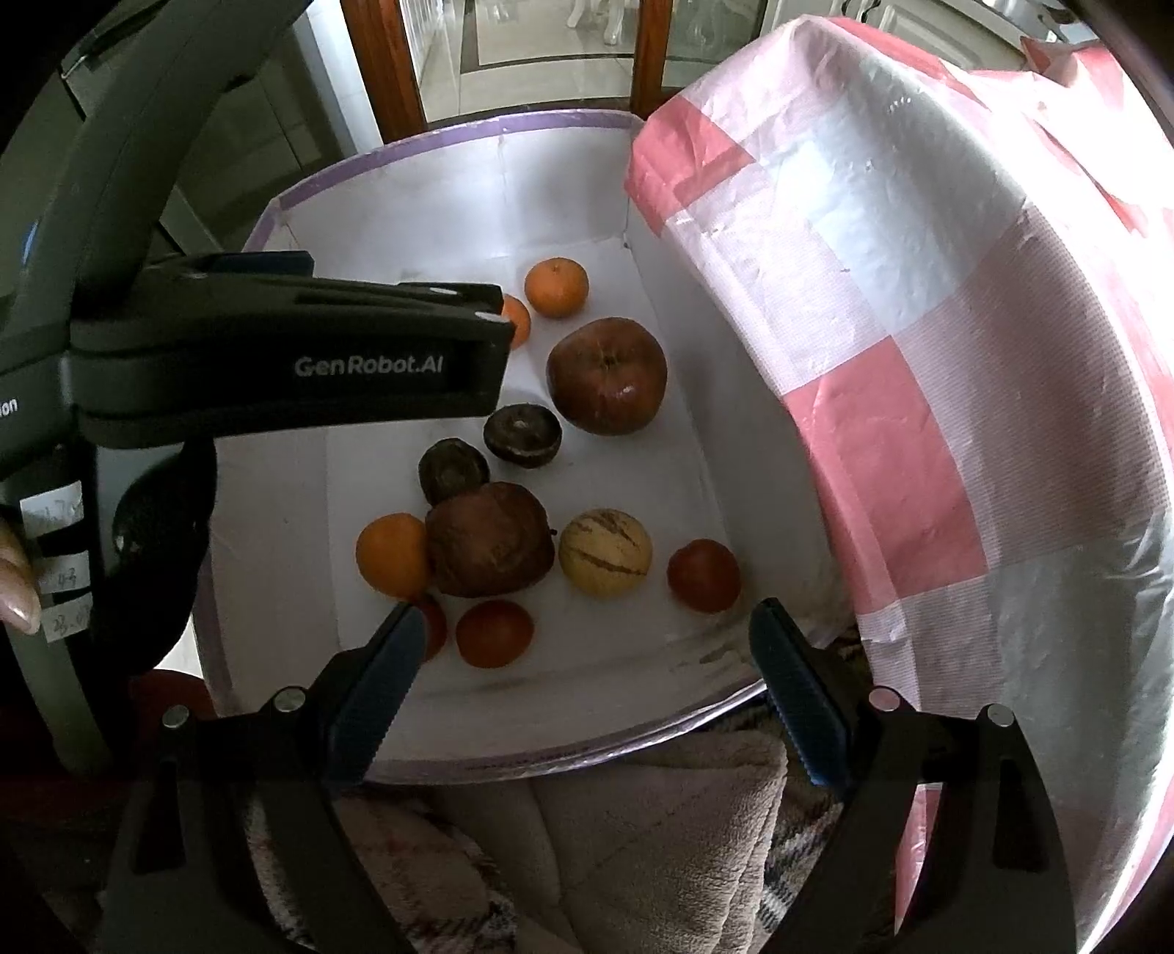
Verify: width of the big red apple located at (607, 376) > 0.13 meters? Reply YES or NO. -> NO
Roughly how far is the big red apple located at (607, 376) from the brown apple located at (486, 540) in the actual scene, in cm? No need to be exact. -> Looks like 10 centimeters.
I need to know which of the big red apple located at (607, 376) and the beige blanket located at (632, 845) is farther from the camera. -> The big red apple, by depth.
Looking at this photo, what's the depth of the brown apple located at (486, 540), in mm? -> Maybe 202 millimeters.
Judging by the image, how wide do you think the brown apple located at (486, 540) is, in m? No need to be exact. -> 0.06 meters or so.
